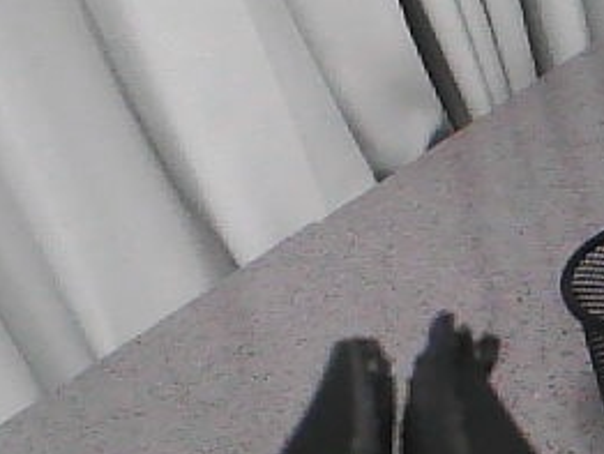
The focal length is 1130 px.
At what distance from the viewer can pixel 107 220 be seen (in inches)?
29.62

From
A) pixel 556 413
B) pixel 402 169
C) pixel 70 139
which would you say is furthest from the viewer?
pixel 402 169

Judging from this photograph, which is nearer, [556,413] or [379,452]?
[379,452]

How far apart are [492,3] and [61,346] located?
0.44m

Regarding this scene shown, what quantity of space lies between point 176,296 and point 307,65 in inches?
7.29

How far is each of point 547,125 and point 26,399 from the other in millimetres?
418

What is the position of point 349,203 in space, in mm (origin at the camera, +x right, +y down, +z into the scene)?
(35, -17, 847)

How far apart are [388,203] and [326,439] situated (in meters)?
0.74

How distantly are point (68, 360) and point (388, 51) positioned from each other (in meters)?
0.34

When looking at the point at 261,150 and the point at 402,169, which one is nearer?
the point at 261,150

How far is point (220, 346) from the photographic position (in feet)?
2.43

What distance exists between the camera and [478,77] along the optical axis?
3.022 ft

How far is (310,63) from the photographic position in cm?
81.5

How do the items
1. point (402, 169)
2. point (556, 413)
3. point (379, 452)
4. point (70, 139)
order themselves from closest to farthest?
point (379, 452)
point (556, 413)
point (70, 139)
point (402, 169)

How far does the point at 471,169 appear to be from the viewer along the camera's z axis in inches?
32.97

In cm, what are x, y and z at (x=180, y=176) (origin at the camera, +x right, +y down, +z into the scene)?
(-8.4, -3.6, 80.3)

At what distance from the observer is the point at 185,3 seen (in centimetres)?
74.2

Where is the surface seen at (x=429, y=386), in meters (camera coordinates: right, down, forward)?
(0.011, 0.014, 0.103)

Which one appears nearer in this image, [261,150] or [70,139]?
[70,139]

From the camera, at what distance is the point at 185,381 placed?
722 millimetres

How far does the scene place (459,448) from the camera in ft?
0.30

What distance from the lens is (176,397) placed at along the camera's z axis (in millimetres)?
710

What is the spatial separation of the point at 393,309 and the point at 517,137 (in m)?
0.21
